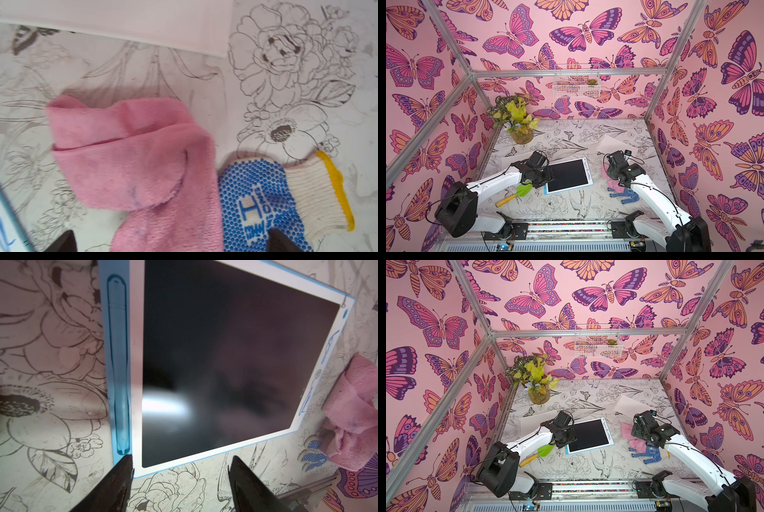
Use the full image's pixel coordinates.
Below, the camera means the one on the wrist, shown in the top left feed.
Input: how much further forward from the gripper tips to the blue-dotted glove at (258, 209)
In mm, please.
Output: 78 mm.
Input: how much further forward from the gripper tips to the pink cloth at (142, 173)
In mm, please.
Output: 74 mm.
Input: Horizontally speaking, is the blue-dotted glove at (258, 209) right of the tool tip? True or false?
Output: true
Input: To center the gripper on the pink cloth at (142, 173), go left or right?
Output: Left, I think.
